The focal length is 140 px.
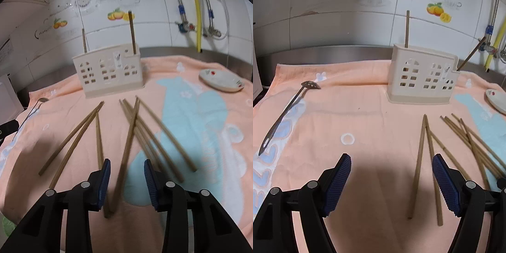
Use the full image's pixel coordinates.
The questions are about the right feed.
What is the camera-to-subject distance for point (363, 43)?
38.3cm

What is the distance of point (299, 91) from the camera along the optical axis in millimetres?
300

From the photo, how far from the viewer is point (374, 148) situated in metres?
0.245

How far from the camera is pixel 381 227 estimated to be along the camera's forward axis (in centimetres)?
14.7

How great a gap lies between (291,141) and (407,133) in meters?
0.225

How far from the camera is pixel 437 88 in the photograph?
1.129 ft

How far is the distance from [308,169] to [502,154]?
41.2 cm

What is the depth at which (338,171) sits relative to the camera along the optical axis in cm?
9.1

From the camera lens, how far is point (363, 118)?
0.973 ft

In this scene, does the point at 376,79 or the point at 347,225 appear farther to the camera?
the point at 376,79

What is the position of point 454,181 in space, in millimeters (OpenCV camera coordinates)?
(45, 35, 74)

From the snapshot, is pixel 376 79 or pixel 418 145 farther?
pixel 376 79

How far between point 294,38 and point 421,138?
0.466 meters

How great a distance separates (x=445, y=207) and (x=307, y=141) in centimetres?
25.3

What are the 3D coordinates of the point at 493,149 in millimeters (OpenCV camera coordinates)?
(272, 62, 257)

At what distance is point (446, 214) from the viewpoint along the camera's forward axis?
160mm

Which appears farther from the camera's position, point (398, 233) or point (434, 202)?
point (434, 202)
